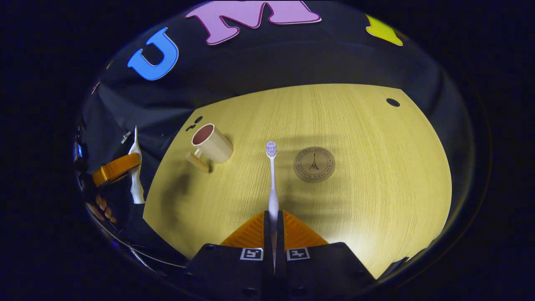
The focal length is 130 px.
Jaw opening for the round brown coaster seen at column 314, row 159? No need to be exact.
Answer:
Approx. 4 inches.
